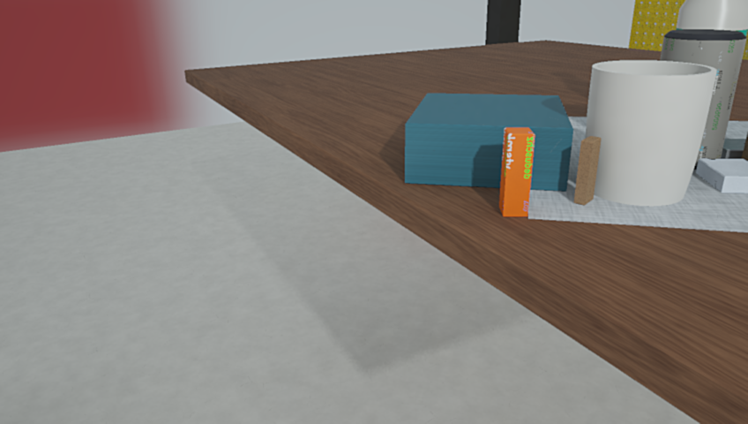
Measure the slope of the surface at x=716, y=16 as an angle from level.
90 deg
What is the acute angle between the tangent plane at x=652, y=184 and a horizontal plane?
84 deg
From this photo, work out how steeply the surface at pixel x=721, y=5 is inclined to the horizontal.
62 deg
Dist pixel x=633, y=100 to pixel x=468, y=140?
13 cm
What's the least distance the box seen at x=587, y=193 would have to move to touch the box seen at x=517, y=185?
4 cm
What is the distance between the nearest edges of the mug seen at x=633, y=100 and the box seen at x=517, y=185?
6 cm
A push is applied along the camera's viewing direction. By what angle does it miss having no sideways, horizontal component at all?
68 deg
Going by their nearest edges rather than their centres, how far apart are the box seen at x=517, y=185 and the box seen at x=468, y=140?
4 cm
